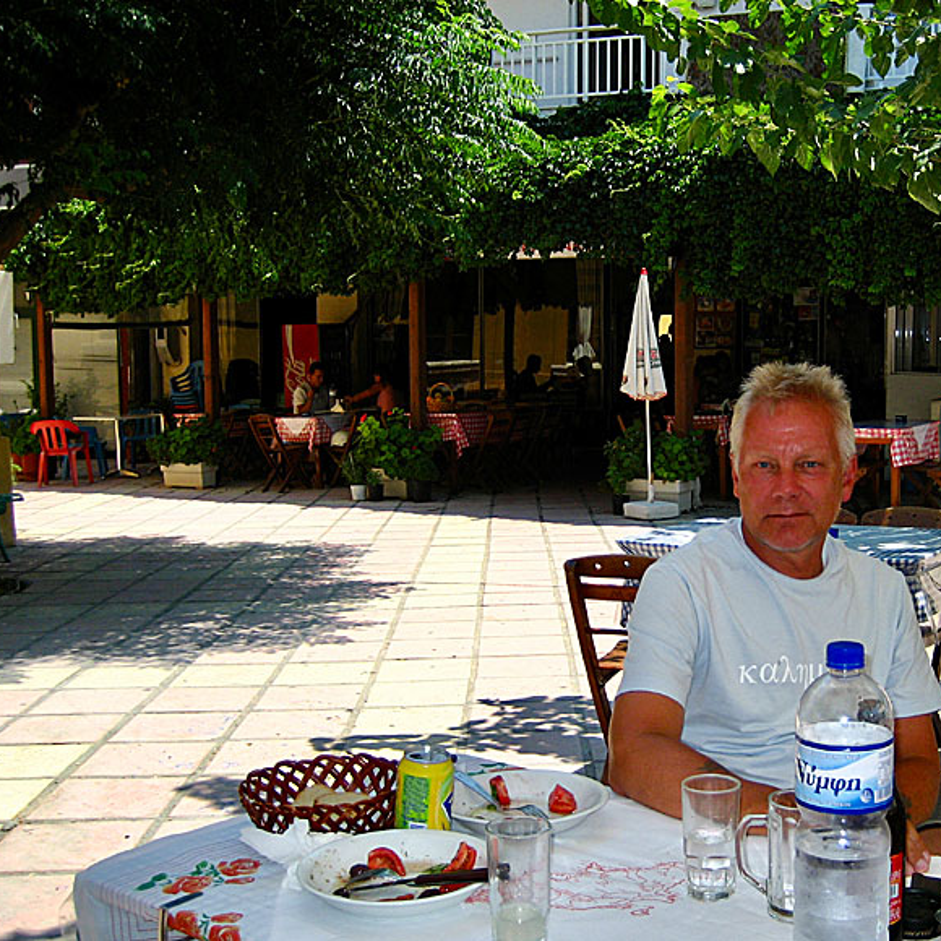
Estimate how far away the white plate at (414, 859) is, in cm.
193.1
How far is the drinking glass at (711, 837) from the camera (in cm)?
187.2
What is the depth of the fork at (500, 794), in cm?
224.8
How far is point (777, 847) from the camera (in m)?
1.79
